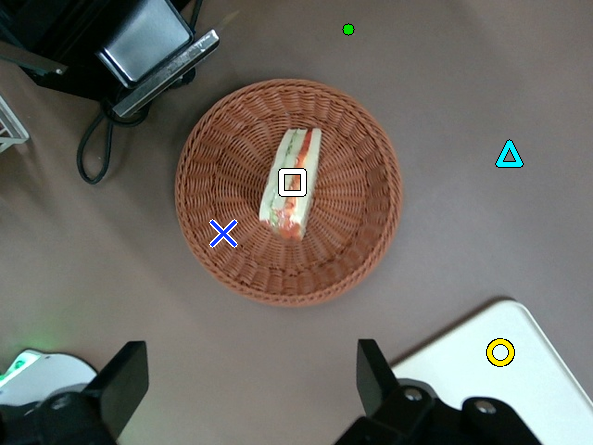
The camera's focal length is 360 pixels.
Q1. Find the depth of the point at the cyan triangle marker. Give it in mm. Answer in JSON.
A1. {"answer_mm": 488}

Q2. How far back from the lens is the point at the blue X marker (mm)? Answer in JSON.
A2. {"answer_mm": 519}

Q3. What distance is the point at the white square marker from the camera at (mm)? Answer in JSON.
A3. {"answer_mm": 414}

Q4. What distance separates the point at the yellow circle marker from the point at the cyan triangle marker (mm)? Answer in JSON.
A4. {"answer_mm": 296}

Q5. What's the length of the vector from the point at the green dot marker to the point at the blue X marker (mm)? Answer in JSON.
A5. {"answer_mm": 325}

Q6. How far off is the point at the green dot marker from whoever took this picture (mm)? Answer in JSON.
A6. {"answer_mm": 472}

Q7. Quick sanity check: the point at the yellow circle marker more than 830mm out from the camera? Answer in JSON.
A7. {"answer": false}

